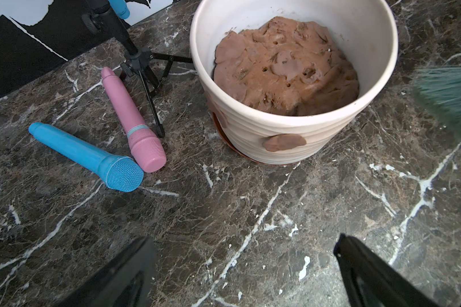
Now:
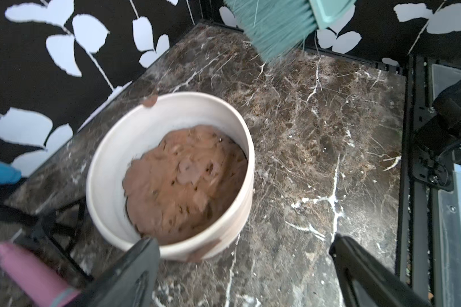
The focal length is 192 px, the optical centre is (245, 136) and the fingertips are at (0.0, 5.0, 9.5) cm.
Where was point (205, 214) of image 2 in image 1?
[290, 113]
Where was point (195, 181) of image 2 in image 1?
[290, 78]
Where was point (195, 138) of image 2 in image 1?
[302, 36]
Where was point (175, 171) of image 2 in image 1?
[270, 59]
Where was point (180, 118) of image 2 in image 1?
[295, 4]
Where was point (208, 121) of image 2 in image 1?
[326, 20]
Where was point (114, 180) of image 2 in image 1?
[210, 41]
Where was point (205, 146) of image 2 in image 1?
[310, 49]
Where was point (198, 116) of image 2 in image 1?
[317, 9]
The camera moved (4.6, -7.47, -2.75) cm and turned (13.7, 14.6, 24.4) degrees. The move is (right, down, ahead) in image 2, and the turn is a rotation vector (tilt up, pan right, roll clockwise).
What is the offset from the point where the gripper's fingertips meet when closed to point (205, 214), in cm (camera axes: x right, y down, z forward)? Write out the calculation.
In image 1: (290, 113)
Lens distortion: small, but non-square pixels can throw off triangulation
Depth ≈ 25.5 cm
Right of the camera ≈ -5.3 cm
Down from the camera ≈ 9.7 cm
Offset = (right, down, depth) - fingertips = (-5.3, 9.7, 25.5) - (0.0, 5.0, 9.5) = (-5.3, 4.7, 16.0) cm
Between the fingers? no
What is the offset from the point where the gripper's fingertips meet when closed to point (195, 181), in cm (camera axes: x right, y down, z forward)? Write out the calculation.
In image 1: (290, 78)
Lens distortion: small, but non-square pixels can throw off triangulation
Depth ≈ 27.6 cm
Right of the camera ≈ -7.2 cm
Down from the camera ≈ 6.1 cm
Offset = (right, down, depth) - fingertips = (-7.2, 6.1, 27.6) - (0.0, 5.0, 9.5) = (-7.2, 1.1, 18.1) cm
Between the fingers? no
